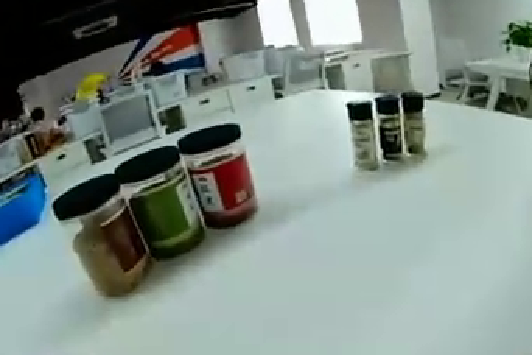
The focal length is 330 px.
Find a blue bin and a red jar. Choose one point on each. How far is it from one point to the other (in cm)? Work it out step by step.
Blue bin: at (7, 215), depth ≈ 58.2 cm
Red jar: at (213, 153), depth ≈ 38.7 cm
Gap in the image plane ≈ 57.1 cm
Depth gap = 58.2 − 38.7 = 19.5 cm
Straight-line distance = √(gap in the image plane² + depth gap²) = √(57.1² + 19.5²) = 60.3 cm
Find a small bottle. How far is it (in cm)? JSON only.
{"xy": [363, 122], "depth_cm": 47.3}
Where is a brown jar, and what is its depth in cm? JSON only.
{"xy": [109, 246], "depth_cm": 31.9}
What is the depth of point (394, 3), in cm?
336.8
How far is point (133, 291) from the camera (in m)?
0.348
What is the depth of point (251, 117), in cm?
107.3
